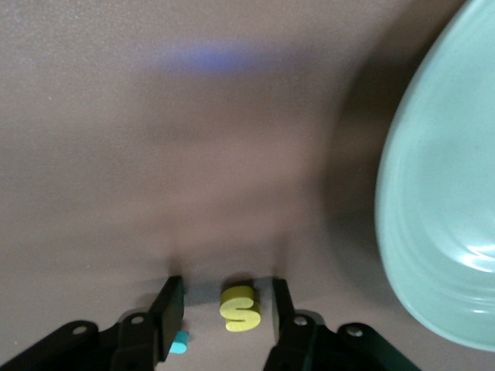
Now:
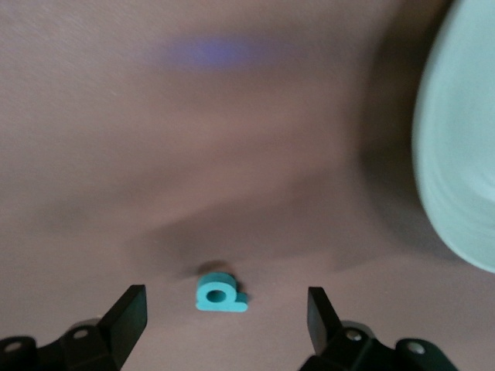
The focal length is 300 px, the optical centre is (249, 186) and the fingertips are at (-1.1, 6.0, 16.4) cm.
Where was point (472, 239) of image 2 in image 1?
[432, 301]
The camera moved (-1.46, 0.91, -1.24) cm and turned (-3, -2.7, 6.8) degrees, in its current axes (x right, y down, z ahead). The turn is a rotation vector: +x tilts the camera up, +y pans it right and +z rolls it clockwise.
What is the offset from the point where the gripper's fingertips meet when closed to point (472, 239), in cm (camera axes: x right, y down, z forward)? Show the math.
Same point in image 1: (432, 301)
Lens distortion: small
With the camera's turn undone = (432, 301) rotated by (3, 2.7, -6.8) degrees = (460, 263)
Disparity in y = 263 − 239 = 24 px
Pixels from centre = 263 − 186 = 77 px
Depth = (focal length × move down − pixels from centre × move ahead) ÷ disparity = (300 × 0.91 − 77 × (-1.24)) ÷ 24 = (273 − (-95.48)) ÷ 24 = 368.48 ÷ 24 = 15.4 cm
Right of the camera ≈ 11.6 cm
Down from the camera ≈ 2.8 cm
From the fingertips = (right, down, depth) − fingertips = (11.6, 2.8, 15.4) − (-1.1, 6.0, 16.4) = (12.7, -3.2, -1.0) cm
Would closing now pinch that exact spot? no
